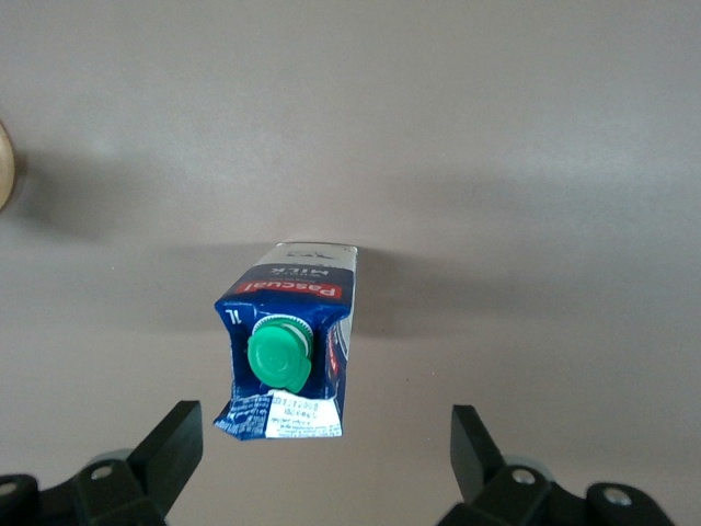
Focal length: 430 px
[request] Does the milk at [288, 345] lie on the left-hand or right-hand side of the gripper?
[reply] left
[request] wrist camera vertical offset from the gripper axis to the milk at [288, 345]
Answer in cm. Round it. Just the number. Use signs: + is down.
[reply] -2
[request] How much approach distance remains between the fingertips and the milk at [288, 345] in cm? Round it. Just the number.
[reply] 4
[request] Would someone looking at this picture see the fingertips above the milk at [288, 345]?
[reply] no
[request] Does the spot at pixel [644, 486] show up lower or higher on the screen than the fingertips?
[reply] lower
